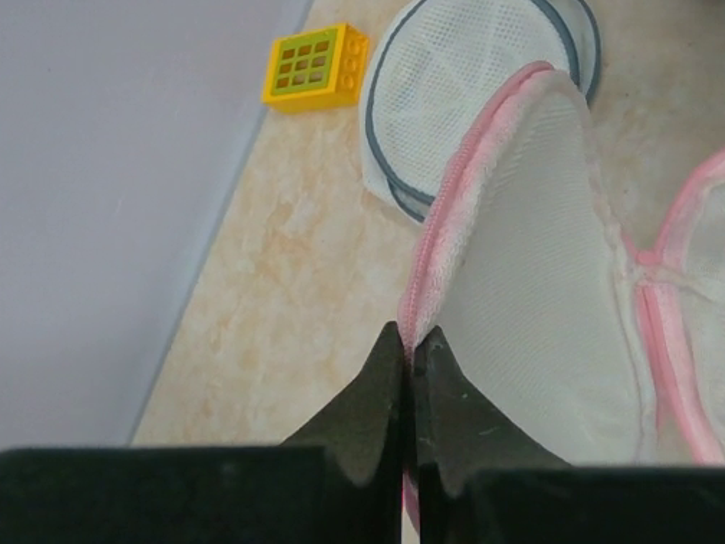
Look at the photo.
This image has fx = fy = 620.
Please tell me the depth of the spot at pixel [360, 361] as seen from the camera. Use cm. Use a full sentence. The range from the camera to the spot at pixel [360, 361] is 50.5 cm.
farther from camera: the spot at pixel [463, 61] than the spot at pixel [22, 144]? no
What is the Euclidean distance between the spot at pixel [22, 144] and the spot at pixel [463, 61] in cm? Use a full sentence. The estimated distance from the spot at pixel [463, 61] to the spot at pixel [22, 144] is 37.1 cm.
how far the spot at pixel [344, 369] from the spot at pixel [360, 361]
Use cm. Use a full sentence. The estimated distance from the spot at pixel [360, 361] to the spot at pixel [344, 369] is 1.7 cm.
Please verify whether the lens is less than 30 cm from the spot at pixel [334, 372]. no
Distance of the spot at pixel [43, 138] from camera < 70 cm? yes
